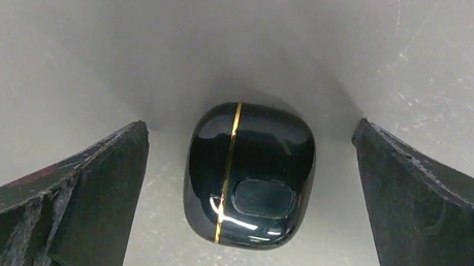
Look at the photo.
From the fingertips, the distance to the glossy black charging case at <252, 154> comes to 19 mm.
